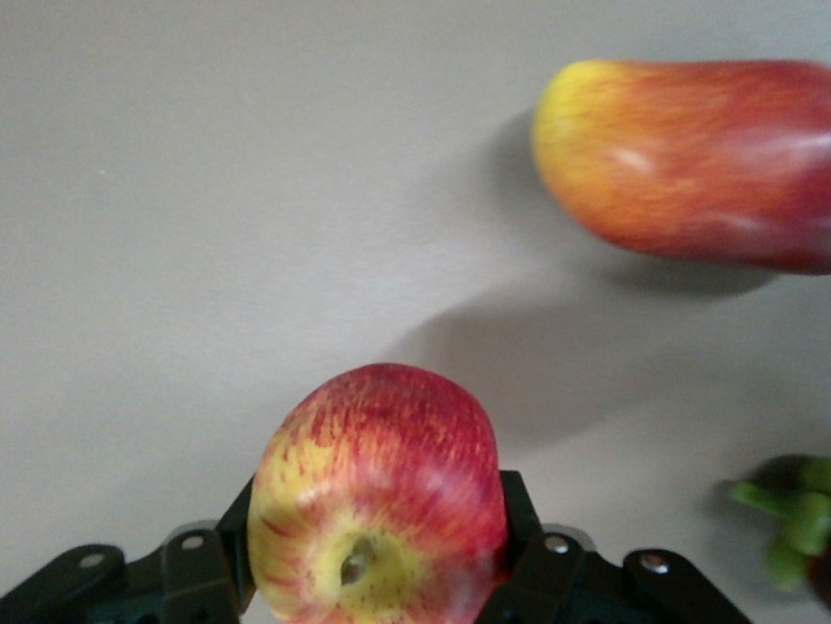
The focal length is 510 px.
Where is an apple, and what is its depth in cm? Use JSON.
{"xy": [379, 523], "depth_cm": 11.1}
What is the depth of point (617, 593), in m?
0.104
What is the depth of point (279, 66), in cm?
21.8
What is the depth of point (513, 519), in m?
0.127
